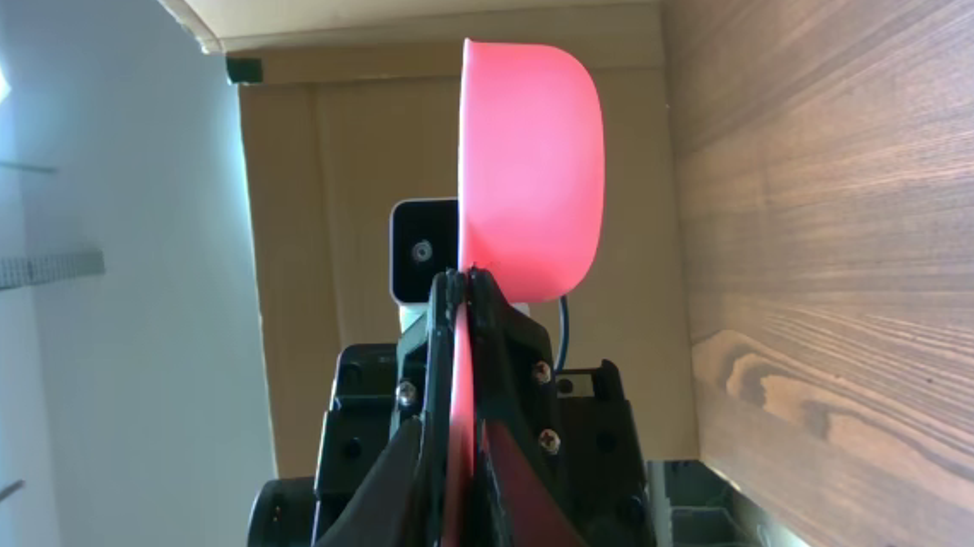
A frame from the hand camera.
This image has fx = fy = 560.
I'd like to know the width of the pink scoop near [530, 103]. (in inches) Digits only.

1.3

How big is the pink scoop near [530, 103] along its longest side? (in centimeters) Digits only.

6.4

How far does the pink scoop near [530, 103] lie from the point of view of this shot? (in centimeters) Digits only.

13.0

